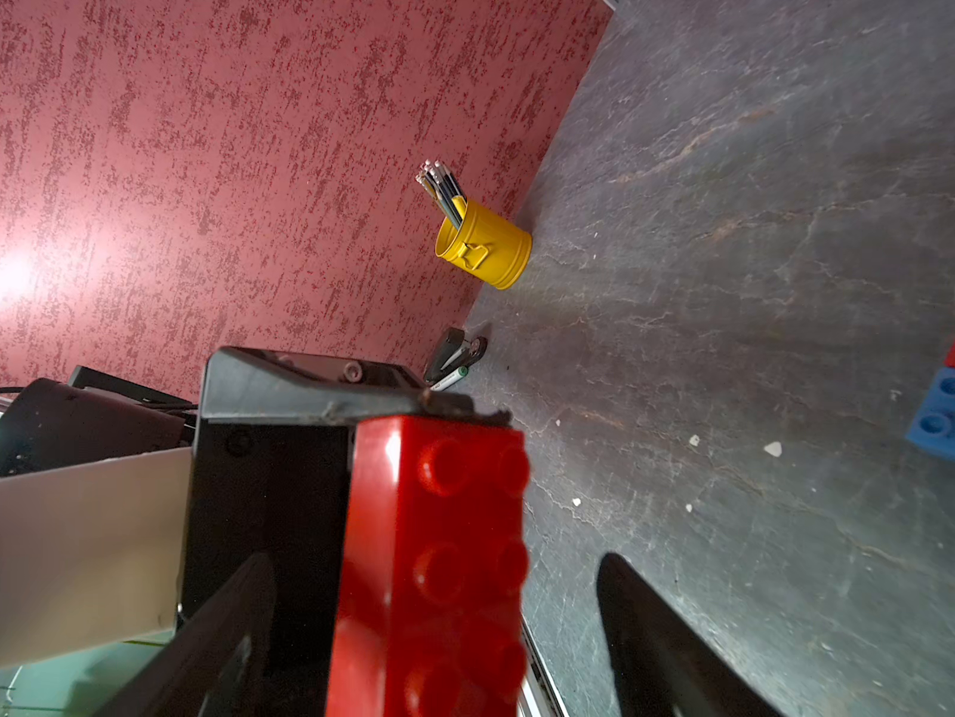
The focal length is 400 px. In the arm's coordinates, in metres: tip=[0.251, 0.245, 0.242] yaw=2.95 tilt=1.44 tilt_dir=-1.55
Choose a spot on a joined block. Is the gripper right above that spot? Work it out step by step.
Joined block: at (427, 655)
Going straight down, the gripper lands at: (899, 706)
Error right in the picture ~ 0.018 m (measured parallel to the ground, though from here the point appears left of the landing spot)
Error up in the picture ~ -0.020 m (measured parallel to the ground, though from here the point appears above the landing spot)
Picture right, in the arm's axes = (cos(yaw), sin(yaw)) = (cos(2.95), sin(2.95)) = (-0.982, 0.190)
Picture up, in the arm's axes = (-sin(yaw), cos(yaw)) = (-0.190, -0.982)
Move = error right * picture right + error up * picture up = 0.018 * (-0.982, 0.190) + (-0.020) * (-0.190, -0.982) = (-0.014, 0.023) m
New position = tip + move = (0.251, 0.245) + (-0.014, 0.023) = (0.237, 0.268) m
Distance to move = sqrt((-0.014)**2 + 0.023**2) = 0.027 m
Lined up (within 0.02 m)? 0.027 >= 0.02, so no
